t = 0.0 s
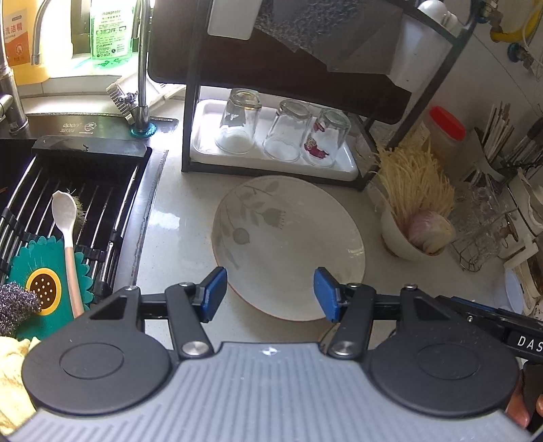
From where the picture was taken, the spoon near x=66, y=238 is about 27.4 centimeters away.
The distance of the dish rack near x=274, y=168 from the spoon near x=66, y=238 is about 32.3 centimeters.
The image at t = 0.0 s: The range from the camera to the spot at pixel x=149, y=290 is 23.1 centimeters.
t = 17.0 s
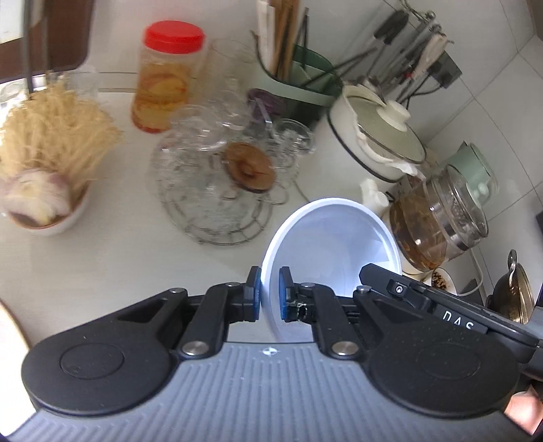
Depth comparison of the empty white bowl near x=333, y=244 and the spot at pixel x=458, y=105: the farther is the spot at pixel x=458, y=105.
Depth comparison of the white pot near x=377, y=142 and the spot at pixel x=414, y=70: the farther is the spot at pixel x=414, y=70.
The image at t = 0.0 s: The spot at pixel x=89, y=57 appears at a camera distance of 36.8 centimeters.
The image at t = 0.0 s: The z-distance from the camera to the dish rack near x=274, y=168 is 35.6 centimeters.
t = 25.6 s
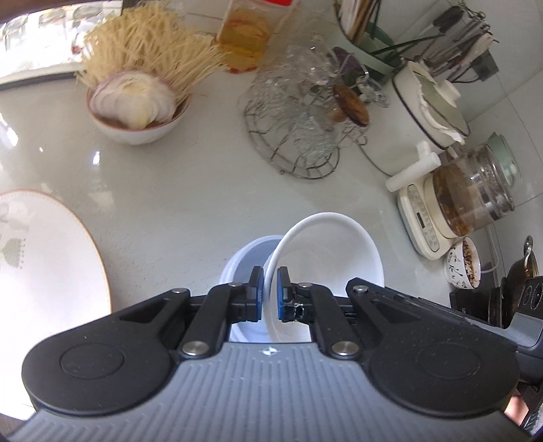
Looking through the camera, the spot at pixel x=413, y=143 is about 37.2 centimeters away.
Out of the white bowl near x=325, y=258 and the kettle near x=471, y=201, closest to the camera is the white bowl.
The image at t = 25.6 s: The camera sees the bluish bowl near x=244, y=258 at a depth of 21.0 centimeters.
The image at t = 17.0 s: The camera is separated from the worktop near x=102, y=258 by 24.6 centimeters.
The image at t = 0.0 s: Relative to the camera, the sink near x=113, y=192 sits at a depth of 34.8 centimeters.
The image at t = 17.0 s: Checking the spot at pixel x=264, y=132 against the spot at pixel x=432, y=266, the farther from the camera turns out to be the spot at pixel x=432, y=266.
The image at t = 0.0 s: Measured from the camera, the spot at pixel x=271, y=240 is 30.5 centimeters away.
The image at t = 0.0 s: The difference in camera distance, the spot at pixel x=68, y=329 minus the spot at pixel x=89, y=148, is -25.3 centimeters.
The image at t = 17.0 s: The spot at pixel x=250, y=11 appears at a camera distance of 31.3 centimeters.
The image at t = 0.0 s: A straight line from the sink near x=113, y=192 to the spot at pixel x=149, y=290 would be 20.5 centimeters long.
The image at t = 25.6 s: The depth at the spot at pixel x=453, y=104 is 33.4 centimeters.
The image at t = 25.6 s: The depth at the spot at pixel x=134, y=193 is 24.3 centimeters.
